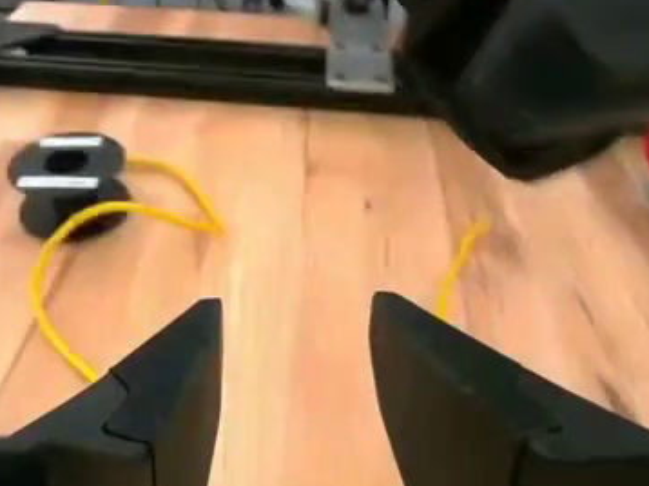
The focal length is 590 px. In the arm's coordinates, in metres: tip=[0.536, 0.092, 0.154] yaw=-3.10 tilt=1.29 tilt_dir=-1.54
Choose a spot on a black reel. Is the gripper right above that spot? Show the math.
Black reel: at (71, 187)
Where the gripper would land: below the picture
Offset right in the picture ≈ -0.106 m
Offset up in the picture ≈ 0.196 m
Picture right, in the arm's axes = (cos(yaw), sin(yaw)) = (cos(-3.10), sin(-3.10)) = (-0.999, -0.042)
Picture up, in the arm's axes = (-sin(yaw), cos(yaw)) = (0.042, -0.999)
Move = offset right * picture right + offset up * picture up = -0.106 * (-0.999, -0.042) + 0.196 * (0.042, -0.999) = (0.114, -0.191) m
New position = tip + move = (0.536, 0.092) + (0.114, -0.191) = (0.650, -0.099) m
Distance to move = sqrt(0.114^2 + (-0.191)^2) = 0.222 m
Lined up (within 0.02 m)? 0.222 >= 0.02, so no
